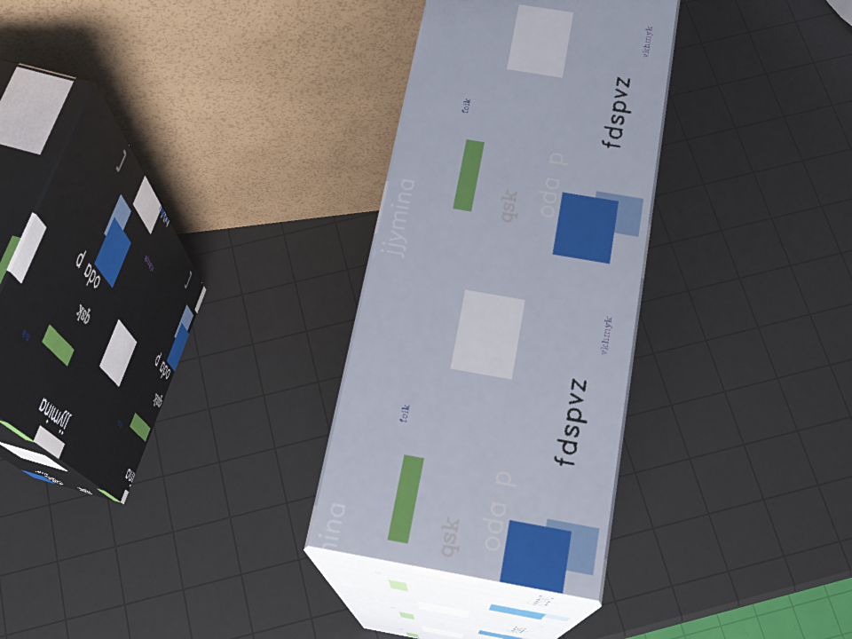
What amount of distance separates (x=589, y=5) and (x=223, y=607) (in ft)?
0.907

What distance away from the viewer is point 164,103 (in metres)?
0.396

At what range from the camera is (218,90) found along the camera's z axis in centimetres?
39.3

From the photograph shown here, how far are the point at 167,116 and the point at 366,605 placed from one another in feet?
0.619

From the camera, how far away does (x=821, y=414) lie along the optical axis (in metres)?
0.465

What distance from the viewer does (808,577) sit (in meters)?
0.443

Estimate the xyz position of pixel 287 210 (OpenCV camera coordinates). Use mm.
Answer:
(-60, -48, 488)

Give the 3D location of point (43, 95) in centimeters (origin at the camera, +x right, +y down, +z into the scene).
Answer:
(-11.2, -6.6, 32.7)

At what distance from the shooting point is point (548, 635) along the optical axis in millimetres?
323

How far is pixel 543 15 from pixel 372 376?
0.106m

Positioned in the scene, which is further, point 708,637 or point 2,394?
point 708,637

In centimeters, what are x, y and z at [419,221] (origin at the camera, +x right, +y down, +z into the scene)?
(-0.2, -2.3, 26.7)

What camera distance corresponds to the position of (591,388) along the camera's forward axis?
252 millimetres

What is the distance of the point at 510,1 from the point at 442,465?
0.403 ft

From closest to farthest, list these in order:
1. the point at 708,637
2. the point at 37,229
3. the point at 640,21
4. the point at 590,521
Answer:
the point at 590,521 < the point at 640,21 < the point at 37,229 < the point at 708,637

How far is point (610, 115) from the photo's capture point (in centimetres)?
27.6

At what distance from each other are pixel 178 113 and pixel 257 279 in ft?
0.340

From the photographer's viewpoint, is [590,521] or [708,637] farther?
[708,637]

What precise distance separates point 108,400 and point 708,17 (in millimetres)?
330

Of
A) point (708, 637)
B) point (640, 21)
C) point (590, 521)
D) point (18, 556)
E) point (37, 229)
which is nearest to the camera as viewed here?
point (590, 521)

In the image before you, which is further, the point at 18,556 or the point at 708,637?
the point at 708,637

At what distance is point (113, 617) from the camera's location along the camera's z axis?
44.0 centimetres

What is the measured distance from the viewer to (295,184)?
466mm
